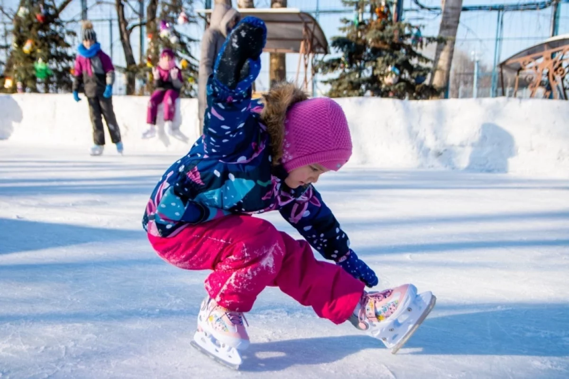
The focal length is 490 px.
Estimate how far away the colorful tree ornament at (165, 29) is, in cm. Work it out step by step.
Endpoints: (163, 20), (164, 37)
True size: about 30.7 cm
Size in pixels = sqrt((164 - 163)^2 + (37 - 20)^2) = 17 px
Depth = focal length * true size / size in pixels = 490 * 30.7 / 17 = 884.9 cm
